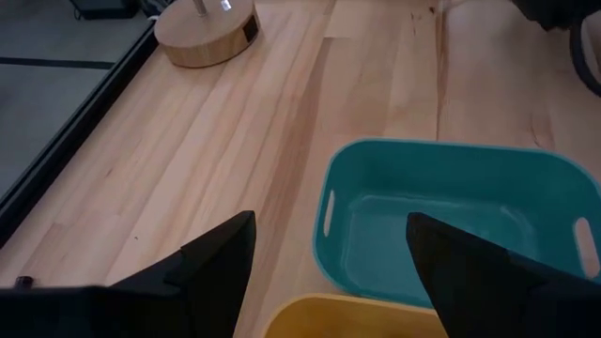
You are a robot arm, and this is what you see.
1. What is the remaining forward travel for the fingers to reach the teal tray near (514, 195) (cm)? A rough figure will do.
10 centimeters or so.
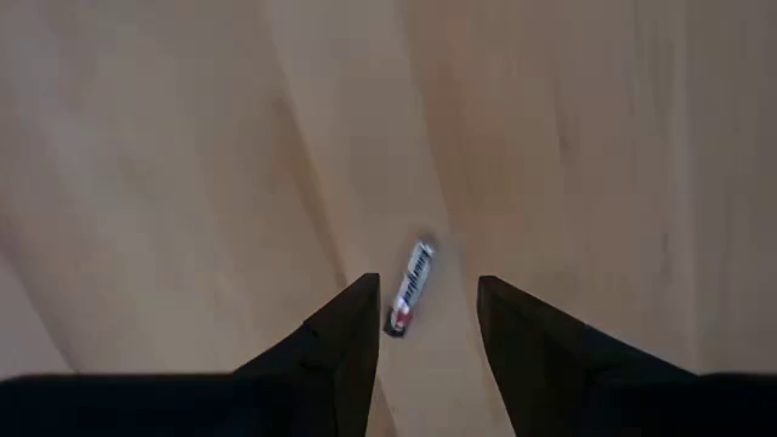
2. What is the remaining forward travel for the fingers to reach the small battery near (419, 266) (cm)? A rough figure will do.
6 centimeters or so.
